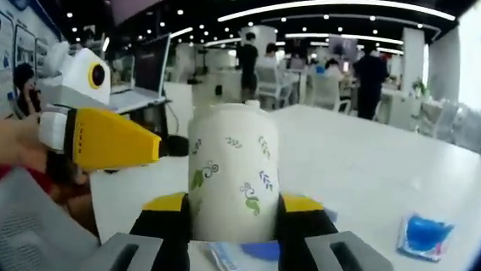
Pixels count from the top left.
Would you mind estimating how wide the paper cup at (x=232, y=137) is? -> I'd put it at 0.051 m.
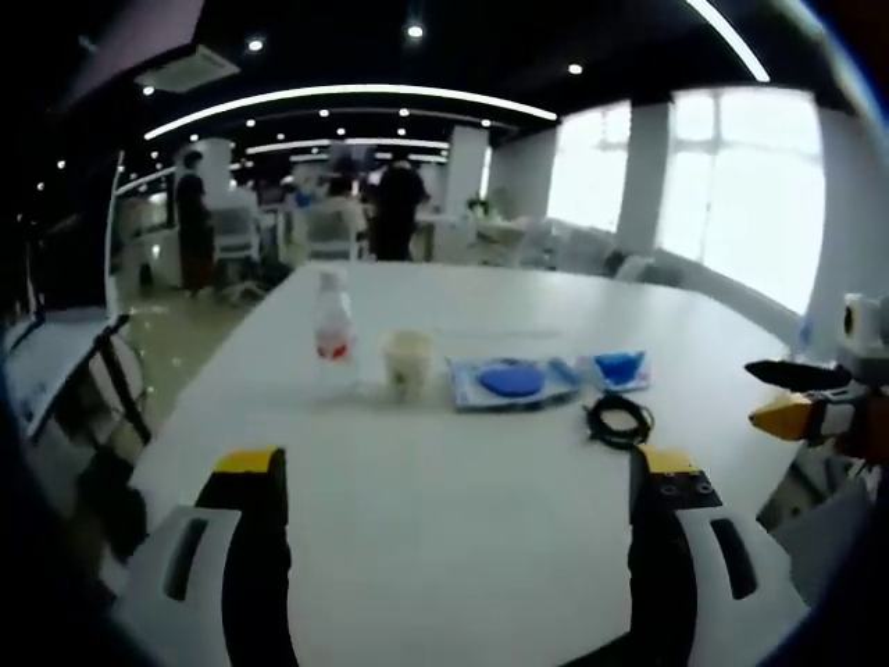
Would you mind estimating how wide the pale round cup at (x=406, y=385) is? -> I'd put it at 0.055 m.
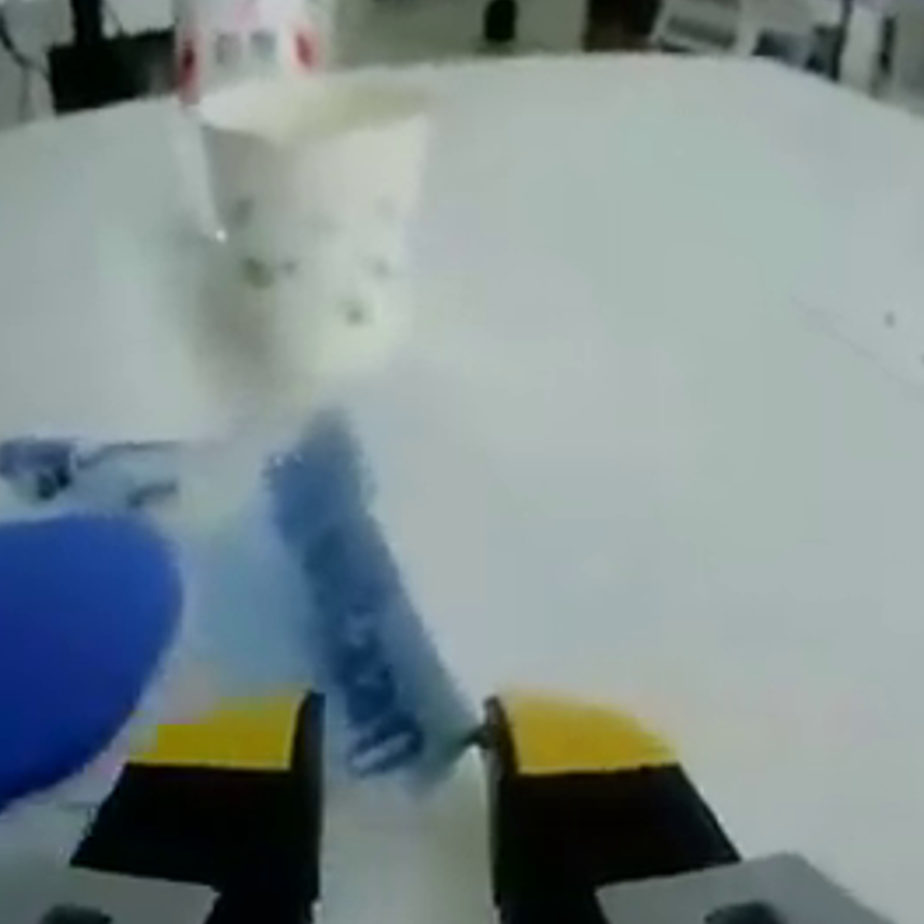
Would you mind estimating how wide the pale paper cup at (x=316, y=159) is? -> I'd put it at 0.057 m.
